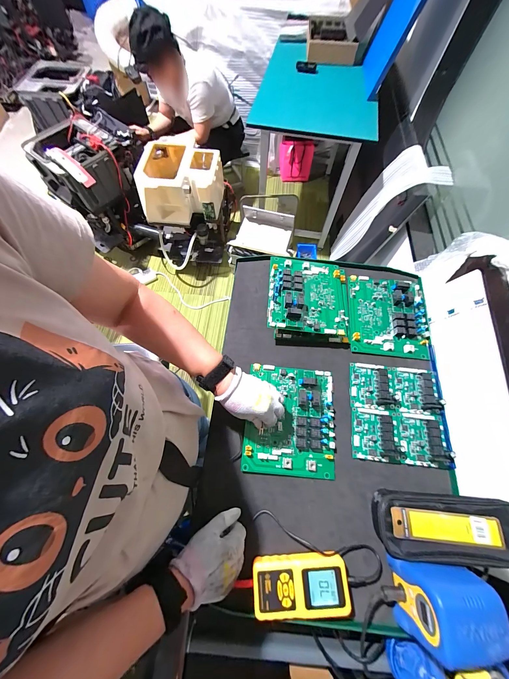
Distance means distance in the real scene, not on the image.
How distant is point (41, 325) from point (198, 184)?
1.254 meters

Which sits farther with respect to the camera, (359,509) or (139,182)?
(139,182)

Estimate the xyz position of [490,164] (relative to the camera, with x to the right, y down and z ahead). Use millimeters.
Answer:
(1339, -994, 1403)

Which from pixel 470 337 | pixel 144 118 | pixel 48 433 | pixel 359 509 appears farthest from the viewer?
pixel 144 118

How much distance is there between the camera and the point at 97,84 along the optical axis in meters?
1.467

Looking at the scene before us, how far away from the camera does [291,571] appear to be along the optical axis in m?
0.381

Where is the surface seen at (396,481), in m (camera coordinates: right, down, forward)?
(0.266, 0.266, 0.463)

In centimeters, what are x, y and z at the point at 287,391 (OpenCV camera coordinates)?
(6.7, 10.6, 51.0)

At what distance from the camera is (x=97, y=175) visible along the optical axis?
1277 mm

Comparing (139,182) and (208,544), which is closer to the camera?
(208,544)

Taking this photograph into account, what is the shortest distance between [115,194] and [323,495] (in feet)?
5.543

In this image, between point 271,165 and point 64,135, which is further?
point 271,165

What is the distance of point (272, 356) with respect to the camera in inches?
21.17

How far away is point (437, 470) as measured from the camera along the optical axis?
1.520 ft

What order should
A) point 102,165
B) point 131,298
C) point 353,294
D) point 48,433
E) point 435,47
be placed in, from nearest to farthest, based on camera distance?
point 48,433 < point 131,298 < point 353,294 < point 435,47 < point 102,165

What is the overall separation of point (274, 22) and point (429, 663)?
258.0cm

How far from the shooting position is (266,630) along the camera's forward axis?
41.6cm

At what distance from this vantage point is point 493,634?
30.3 centimetres

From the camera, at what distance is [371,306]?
0.587m

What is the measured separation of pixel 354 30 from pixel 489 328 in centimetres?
154.2

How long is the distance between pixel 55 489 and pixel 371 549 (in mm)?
484

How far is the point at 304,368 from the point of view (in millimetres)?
525

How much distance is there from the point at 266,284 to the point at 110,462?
482 mm
